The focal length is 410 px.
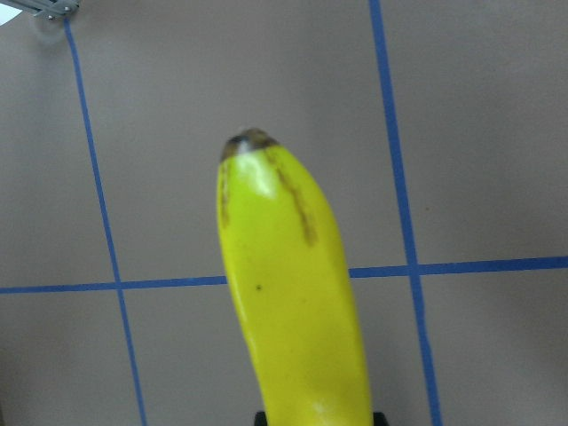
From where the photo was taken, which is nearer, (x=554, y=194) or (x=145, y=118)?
(x=554, y=194)

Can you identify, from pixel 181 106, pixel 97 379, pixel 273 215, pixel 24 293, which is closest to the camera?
pixel 273 215

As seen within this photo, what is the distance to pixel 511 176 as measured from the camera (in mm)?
348

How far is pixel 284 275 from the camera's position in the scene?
110mm

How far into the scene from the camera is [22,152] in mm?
620

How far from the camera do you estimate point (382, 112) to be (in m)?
0.387

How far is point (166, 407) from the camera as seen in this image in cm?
55.0

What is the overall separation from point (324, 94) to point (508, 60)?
0.532 feet

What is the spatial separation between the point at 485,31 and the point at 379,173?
5.82 inches

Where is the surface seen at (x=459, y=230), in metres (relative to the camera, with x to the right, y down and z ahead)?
(0.158, 0.017, 0.370)

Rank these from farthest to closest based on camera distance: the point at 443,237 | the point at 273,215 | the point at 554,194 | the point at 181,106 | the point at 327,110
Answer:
the point at 181,106 > the point at 327,110 > the point at 443,237 > the point at 554,194 > the point at 273,215

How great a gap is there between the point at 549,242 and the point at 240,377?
0.357 m

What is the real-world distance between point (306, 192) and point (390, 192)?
29.6 centimetres

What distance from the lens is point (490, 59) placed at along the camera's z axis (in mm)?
344

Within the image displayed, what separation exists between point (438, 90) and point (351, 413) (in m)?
0.319

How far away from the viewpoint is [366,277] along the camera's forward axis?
41.1 centimetres

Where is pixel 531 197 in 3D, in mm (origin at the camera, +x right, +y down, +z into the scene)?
(207, -12, 343)

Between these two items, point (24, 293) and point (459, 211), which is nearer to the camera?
point (459, 211)

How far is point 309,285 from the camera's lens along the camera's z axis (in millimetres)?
111

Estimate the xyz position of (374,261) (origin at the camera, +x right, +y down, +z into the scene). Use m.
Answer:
(0.089, 0.050, 0.407)

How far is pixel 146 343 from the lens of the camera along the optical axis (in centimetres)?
55.3

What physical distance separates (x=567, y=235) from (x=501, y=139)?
95 millimetres

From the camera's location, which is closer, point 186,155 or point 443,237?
point 443,237
